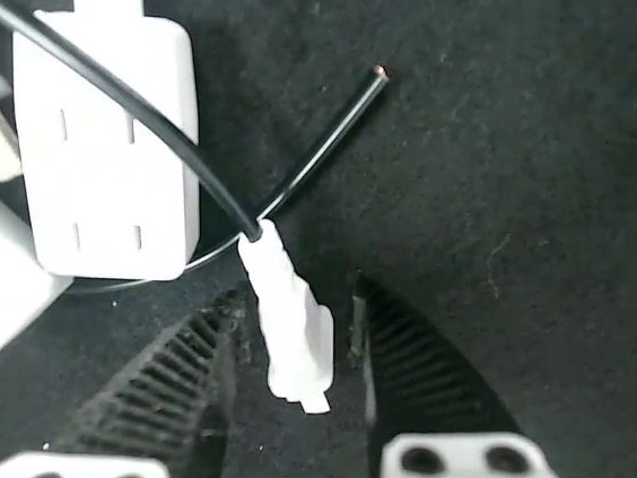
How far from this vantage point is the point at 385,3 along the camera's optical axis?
0.104 meters

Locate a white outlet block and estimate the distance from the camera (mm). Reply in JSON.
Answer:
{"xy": [107, 146], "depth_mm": 94}

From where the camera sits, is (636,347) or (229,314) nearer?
(229,314)

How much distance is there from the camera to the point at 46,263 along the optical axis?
10.1 cm

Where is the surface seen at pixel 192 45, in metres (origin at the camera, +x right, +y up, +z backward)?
(-0.026, 0.040, -0.106)

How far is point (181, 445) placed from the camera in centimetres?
8.2

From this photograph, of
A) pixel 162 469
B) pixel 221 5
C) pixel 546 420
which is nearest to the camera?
pixel 162 469

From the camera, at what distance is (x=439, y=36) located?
10.7 cm

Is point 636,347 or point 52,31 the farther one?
point 636,347

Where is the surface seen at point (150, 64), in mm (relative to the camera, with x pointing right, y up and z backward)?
(-30, 31, -91)

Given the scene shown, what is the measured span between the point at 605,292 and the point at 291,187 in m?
0.085

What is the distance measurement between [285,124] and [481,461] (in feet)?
0.246

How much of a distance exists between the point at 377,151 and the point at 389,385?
0.168 ft

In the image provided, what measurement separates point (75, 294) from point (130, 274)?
3.3 centimetres

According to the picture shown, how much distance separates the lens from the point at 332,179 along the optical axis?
4.68 inches

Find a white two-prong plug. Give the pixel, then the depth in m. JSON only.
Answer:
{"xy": [293, 326], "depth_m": 0.114}

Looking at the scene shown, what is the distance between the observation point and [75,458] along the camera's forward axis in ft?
0.254

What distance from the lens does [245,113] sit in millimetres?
112

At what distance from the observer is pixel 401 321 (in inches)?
4.38
